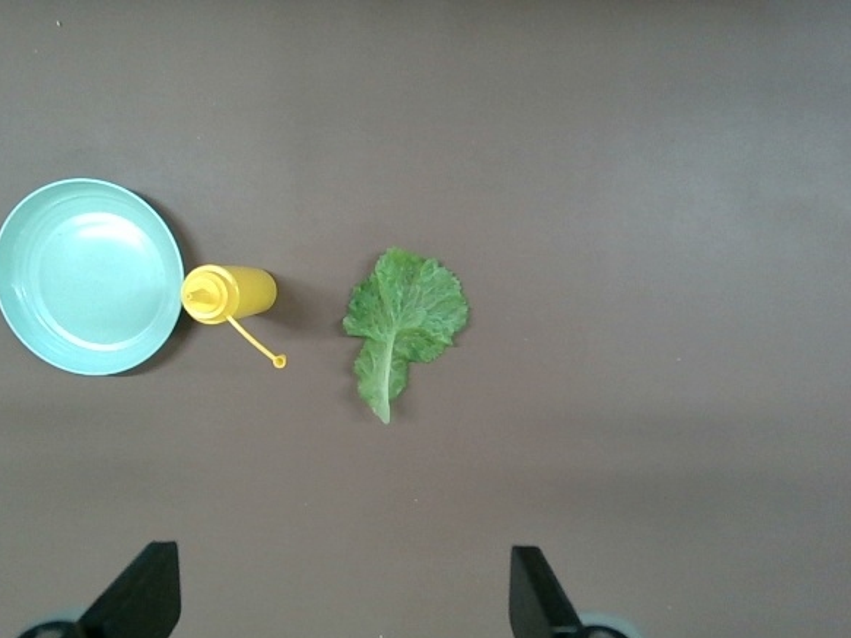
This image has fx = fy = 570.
How far past the fingertips, in the pointing direction, is the leaf? Answer in a sentence. Answer: For the fingertips to be even with the leaf, the arm must advance 41.8 centimeters.
how much do i slide the jaws over and up or down so they're lined up on the leaf
Answer in a sentence. Answer: For a straight-on approach to the leaf, shift the end effector 3.6 centimeters to the right and 5.5 centimeters up.
